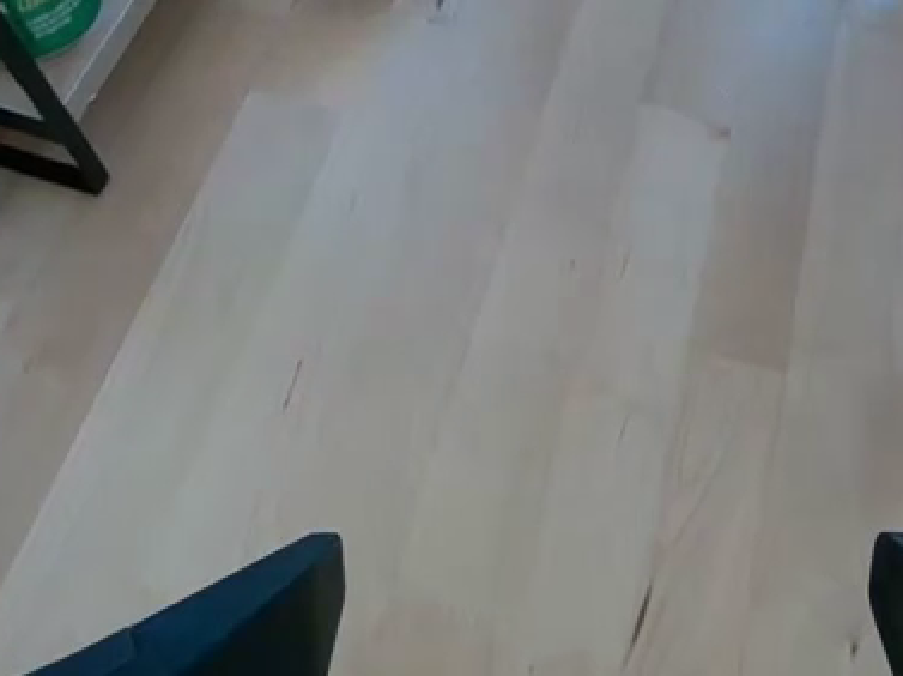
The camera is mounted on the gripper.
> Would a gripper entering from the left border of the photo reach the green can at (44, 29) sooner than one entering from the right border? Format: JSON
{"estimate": "yes"}
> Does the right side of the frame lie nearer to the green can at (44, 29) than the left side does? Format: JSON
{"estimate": "no"}
